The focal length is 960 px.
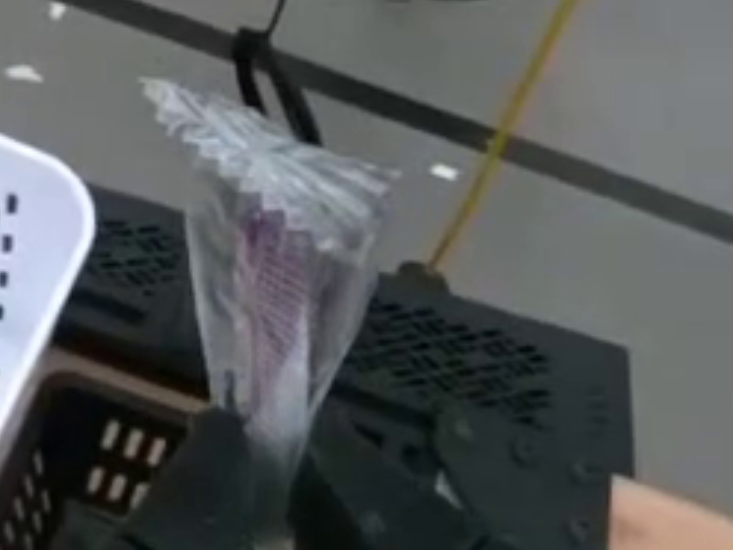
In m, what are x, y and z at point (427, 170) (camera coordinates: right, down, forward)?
(0.092, -0.174, 1.650)

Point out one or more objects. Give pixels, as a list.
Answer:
- clear wrapper (261,300)

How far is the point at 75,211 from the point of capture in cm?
23.8

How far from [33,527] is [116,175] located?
1196 millimetres

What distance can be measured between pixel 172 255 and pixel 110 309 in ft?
0.107

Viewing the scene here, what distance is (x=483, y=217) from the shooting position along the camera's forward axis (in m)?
1.639

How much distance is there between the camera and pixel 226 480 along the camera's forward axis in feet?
0.275

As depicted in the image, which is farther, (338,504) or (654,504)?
(654,504)

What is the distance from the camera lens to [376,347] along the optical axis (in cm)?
32.8

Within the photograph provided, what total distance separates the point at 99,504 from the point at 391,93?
4.929 ft

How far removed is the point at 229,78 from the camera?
1610 millimetres

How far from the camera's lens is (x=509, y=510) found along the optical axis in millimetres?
296

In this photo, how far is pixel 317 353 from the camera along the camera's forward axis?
0.102m

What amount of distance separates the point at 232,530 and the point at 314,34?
1.748 m

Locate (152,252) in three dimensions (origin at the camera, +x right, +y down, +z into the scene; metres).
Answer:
(-0.075, -0.008, 0.327)

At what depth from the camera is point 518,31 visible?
6.418ft

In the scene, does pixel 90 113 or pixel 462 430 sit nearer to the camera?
pixel 462 430

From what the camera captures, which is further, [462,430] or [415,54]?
[415,54]
